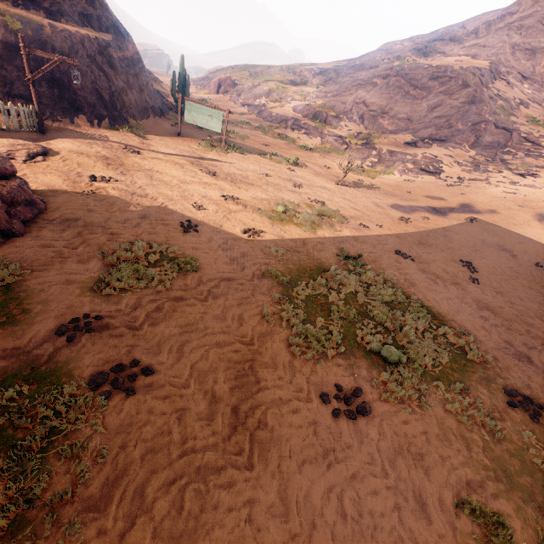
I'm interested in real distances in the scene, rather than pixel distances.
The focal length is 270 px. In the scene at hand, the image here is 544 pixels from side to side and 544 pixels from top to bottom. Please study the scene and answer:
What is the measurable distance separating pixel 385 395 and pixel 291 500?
96.3 inches

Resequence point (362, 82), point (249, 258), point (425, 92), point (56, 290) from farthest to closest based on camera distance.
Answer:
point (362, 82) > point (425, 92) > point (249, 258) > point (56, 290)

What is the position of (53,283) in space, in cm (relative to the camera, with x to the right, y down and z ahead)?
(-405, 21, 503)

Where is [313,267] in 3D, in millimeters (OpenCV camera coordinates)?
(1208, -137, 7973)

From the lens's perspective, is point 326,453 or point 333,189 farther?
point 333,189

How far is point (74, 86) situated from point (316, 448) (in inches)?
700

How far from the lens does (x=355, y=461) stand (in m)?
3.91

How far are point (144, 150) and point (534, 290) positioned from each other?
17.7m

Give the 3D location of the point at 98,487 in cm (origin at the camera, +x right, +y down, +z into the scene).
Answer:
(-187, 231, 292)

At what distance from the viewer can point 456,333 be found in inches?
281

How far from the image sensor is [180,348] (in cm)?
462

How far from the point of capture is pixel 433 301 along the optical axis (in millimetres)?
8234

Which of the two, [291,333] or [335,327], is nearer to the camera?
[291,333]

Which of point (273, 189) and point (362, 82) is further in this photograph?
point (362, 82)

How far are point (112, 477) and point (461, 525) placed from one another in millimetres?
4429

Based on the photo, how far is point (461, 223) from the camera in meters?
14.4

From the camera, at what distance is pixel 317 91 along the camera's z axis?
1478 inches

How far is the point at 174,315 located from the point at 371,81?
3808cm

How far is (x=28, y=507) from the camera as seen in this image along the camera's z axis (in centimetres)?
268

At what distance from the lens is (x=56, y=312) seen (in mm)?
4547

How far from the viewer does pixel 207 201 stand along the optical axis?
9.82 metres

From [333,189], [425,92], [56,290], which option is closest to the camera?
[56,290]

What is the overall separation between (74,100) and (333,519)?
17.8 meters
